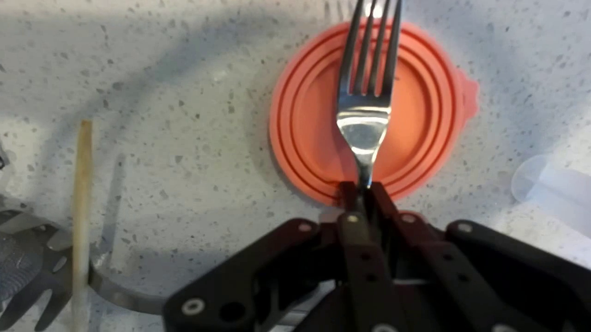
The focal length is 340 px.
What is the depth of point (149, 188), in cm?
17.4
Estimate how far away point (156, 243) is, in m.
0.185
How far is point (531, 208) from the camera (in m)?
0.195
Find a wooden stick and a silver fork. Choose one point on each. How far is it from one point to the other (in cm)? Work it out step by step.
Wooden stick: pixel (83, 175), depth: about 14.9 cm
Silver fork: pixel (364, 109), depth: about 15.6 cm
Gap in the image plane: about 12.8 cm
Depth gap = 15.6 - 14.9 = 0.7 cm
Straight-line distance = sqrt(gap in the image plane^2 + depth gap^2) = sqrt(12.8^2 + 0.7^2) = 12.8 cm
